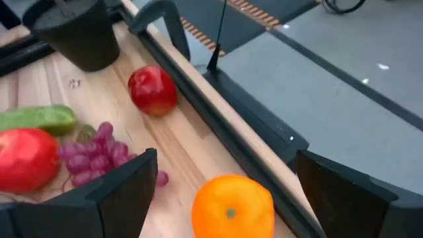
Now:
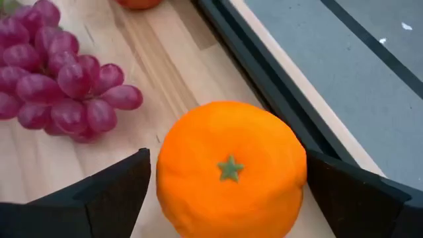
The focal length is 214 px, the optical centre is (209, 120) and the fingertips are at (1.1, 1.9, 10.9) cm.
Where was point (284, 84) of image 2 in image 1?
[253, 158]
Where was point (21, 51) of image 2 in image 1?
[100, 160]
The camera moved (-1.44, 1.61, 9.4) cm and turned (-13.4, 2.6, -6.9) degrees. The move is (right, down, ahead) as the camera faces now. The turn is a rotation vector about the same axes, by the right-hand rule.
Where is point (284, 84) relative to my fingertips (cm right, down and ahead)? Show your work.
Match in image 1: (253, 158)
Lens distortion: small
Without the rotation = (253, 158) rotated by (13.4, -2.6, 6.9) degrees = (241, 112)
Parallax in x = 241 - 284 = -43 px
Pixels from centre = 241 - 209 = 32 px
Depth = (focal length * move right - pixels from centre * move ahead) / parallax = (214 * (-1.44) - 32 * 9.4) / (-43) = (-308.16 - 300.8) / (-43) = -608.96 / (-43) = 14.2 cm
Right of the camera = (x - centre x) * depth / focal length = (284 - 209) * 14.2 / 214 = 5.0 cm
Down from the camera = (y - centre y) * depth / focal length = (84 - 120) * 14.2 / 214 = -2.4 cm
Offset = (right, down, depth) - fingertips = (5.0, -2.4, 14.2) - (1.1, 1.9, 10.9) = (3.9, -4.3, 3.3) cm
Between the fingers? no
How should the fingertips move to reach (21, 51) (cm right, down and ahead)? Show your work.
Match in image 1: (100, 160)
Lens distortion: small
Without the rotation = (100, 160) rotated by (13.4, -2.6, 6.9) degrees = (87, 96)
Parallax in x = 87 - 21 = 66 px
Pixels from centre = 87 - 209 = -122 px
Depth = (focal length * move right - pixels from centre * move ahead) / parallax = (214 * (-1.44) - (-122) * 9.4) / 66 = (-308.16 - (-1146.8)) / 66 = 838.64 / 66 = 12.7 cm
Right of the camera ~ -11.3 cm
Down from the camera ~ -4.1 cm
Offset = (right, down, depth) - fingertips = (-11.3, -4.1, 12.7) - (1.1, 1.9, 10.9) = (-12.4, -6.0, 1.8) cm
Between the fingers? no
